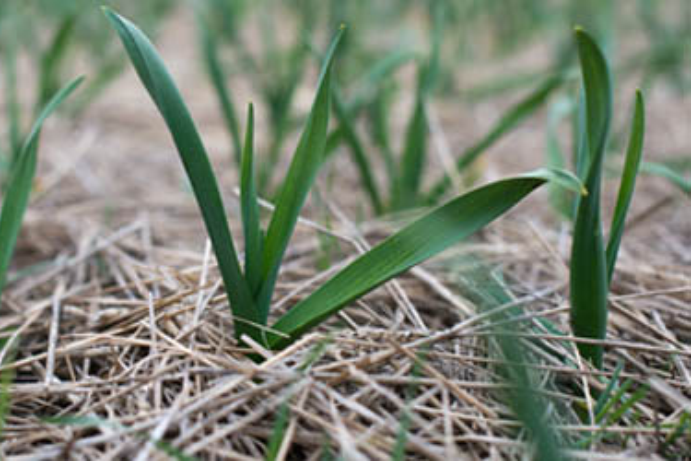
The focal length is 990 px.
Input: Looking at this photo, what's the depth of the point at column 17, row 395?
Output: 47.7cm or so.
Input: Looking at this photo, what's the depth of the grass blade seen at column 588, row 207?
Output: 44.1cm or so.
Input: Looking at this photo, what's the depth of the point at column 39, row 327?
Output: 55.9cm or so.
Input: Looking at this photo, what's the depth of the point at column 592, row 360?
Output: 49.0cm or so.
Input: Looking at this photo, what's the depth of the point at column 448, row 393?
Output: 47.3cm or so.
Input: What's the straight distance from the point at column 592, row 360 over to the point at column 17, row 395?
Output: Approximately 28.3cm.
